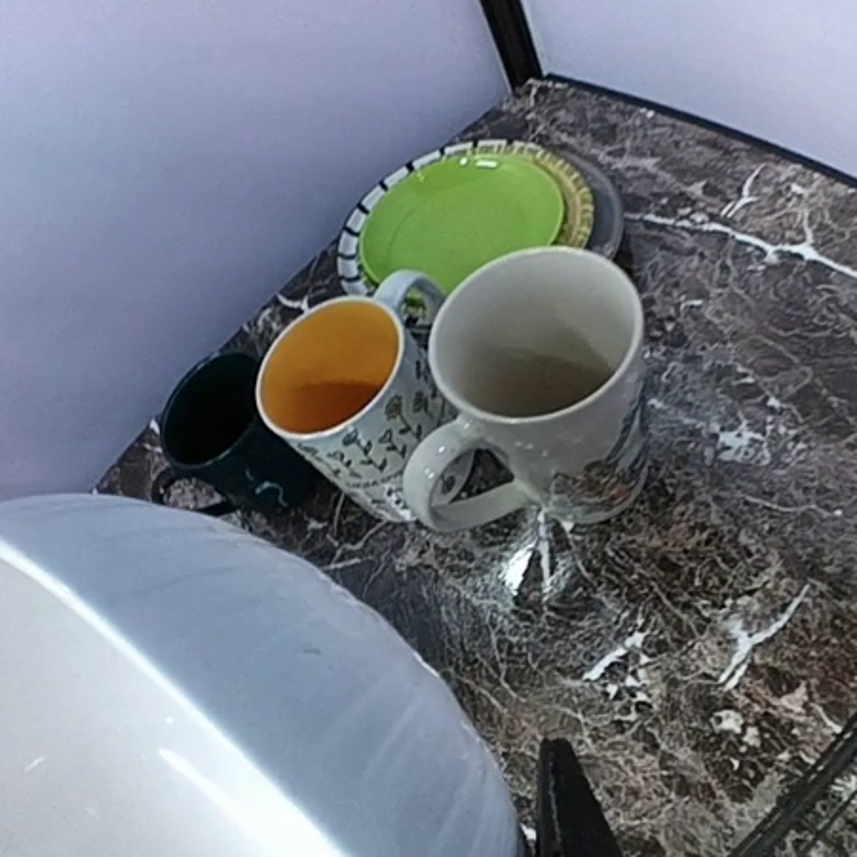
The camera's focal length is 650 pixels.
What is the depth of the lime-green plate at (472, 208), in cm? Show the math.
Real span ≈ 15.0 cm
Opposite edges: (364, 264), (549, 175)
Span in the image = √((549 - 364)² + (264 - 175)²) = 205 px
Distance from the camera = focal length · real span / span in the image = 650 · 15.0 / 205 = 47.6 cm
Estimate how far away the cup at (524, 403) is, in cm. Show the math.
Real span ≈ 13.0 cm
Opposite edges: (520, 252), (527, 505)
Span in the image = √((527 - 520)² + (505 - 252)²) = 253 px
Distance from the camera = focal length · real span / span in the image = 650 · 13.0 / 253 = 33.4 cm
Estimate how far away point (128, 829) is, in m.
0.106
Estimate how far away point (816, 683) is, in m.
0.289
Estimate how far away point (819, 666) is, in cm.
29.3
